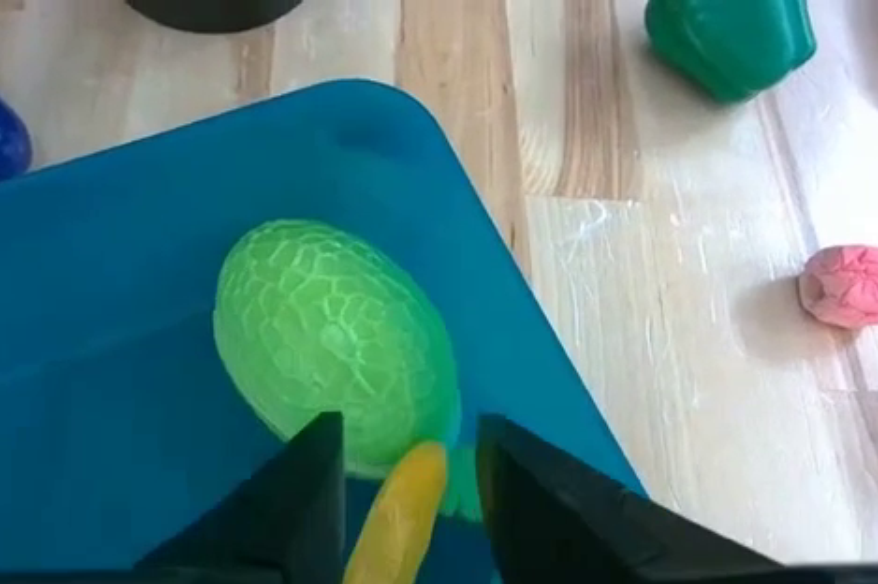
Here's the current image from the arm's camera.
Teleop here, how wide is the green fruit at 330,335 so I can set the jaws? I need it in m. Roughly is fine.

about 0.06 m

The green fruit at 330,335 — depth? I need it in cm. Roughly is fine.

about 13 cm

